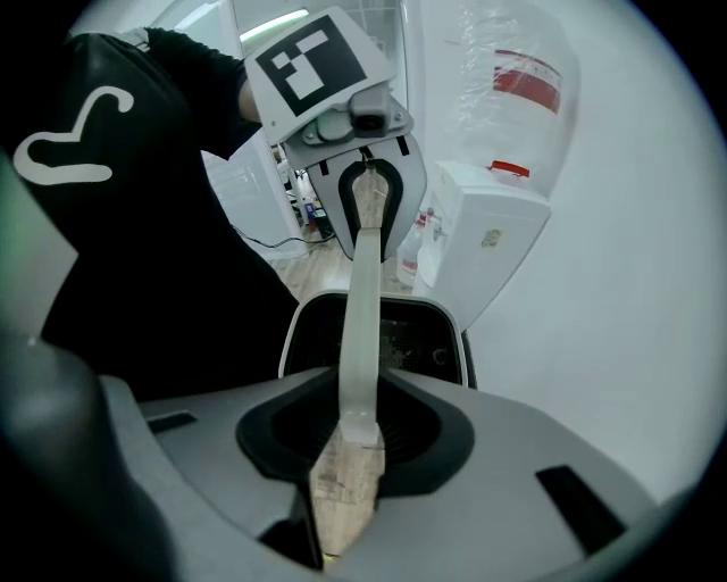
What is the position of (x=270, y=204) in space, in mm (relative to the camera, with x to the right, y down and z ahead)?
(-731, -661, 1196)

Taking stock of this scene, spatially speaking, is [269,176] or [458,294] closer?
[458,294]

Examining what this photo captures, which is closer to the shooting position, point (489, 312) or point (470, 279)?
point (470, 279)

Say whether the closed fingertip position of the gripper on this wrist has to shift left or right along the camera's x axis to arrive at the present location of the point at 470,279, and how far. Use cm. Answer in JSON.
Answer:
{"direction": "right", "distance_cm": 40.3}

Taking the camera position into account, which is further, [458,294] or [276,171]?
[276,171]

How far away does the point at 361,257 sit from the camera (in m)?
0.138

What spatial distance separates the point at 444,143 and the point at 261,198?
51.92 inches

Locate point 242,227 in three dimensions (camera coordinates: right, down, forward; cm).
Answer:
(-112.6, -55.5, 137.2)

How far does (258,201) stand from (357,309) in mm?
1516

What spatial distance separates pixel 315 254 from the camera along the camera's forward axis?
5.273ft

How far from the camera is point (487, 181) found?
1.104ft

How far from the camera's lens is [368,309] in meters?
0.117

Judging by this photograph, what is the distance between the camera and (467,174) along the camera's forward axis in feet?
1.202

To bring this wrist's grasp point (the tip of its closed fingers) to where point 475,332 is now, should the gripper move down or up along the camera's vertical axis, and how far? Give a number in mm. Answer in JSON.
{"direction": "down", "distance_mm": 192}

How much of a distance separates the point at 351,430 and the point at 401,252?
3.350 feet

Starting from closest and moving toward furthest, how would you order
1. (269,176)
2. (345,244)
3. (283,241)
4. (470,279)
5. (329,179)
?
(329,179) → (345,244) → (470,279) → (269,176) → (283,241)

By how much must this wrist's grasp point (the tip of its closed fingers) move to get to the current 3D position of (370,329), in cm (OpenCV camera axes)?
(1.2, -2.5, 0.6)

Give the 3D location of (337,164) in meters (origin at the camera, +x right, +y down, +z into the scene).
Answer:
(-0.021, -0.102, 0.124)

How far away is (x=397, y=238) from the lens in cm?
15.7

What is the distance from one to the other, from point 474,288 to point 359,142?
68.0cm

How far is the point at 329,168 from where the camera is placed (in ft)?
0.416

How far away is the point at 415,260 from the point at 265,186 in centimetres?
120.7

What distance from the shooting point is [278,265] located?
158.8 cm

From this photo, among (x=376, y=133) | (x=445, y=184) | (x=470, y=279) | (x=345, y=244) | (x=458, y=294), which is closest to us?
(x=376, y=133)

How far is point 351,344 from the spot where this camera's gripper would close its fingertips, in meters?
0.015

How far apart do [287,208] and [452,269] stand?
1295 millimetres

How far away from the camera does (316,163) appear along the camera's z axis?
0.123 meters
